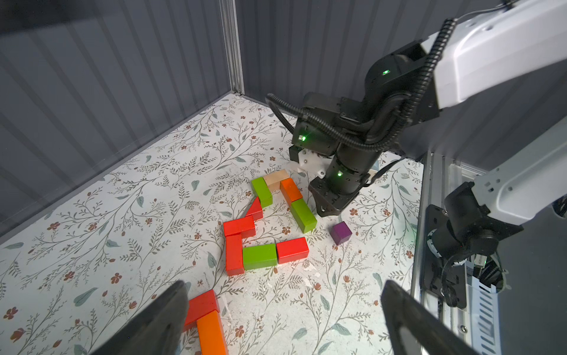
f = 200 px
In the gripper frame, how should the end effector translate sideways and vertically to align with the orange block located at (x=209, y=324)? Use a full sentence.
In the end effector's frame, pointing the fingers straight at the orange block located at (x=209, y=324) calls for a shift of 10.7 cm left and 22.1 cm down.
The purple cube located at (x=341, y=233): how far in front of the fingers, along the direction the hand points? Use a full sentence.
Along the tool axis, the purple cube located at (x=341, y=233) sits beyond the tool tip by 24.1 cm.
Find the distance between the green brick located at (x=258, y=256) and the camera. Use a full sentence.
Along the camera's viewing axis, the green brick located at (x=258, y=256) is 35.5 cm out.
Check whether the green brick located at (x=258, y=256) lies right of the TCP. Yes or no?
no
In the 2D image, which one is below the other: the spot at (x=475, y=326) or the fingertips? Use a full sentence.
In the 2D image, the spot at (x=475, y=326) is below the fingertips.
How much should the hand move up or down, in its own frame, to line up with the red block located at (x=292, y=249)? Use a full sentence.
The TCP, moving up or down in the gripper frame to center on the red block located at (x=292, y=249), needs to go 18.9 cm down.
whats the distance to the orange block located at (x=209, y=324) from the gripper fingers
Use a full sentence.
Right now, the orange block located at (x=209, y=324) is 26.7 cm from the gripper tips.
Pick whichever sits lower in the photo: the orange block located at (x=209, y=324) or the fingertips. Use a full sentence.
In the photo, the orange block located at (x=209, y=324) appears lower than the fingertips.
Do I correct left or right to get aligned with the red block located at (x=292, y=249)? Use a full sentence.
Compared with the jaws, the red block located at (x=292, y=249) is off to the right.
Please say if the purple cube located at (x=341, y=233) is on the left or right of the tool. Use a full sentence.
Relative to the gripper, the purple cube located at (x=341, y=233) is on the right.
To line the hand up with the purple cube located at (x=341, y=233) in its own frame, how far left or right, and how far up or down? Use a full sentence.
To center the purple cube located at (x=341, y=233) on the tool axis, the gripper moves 11.5 cm right and 18.2 cm down.
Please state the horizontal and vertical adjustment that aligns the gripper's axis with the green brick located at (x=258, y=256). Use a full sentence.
To center the green brick located at (x=258, y=256) on the tool axis, the gripper moves 4.4 cm left and 19.1 cm down.
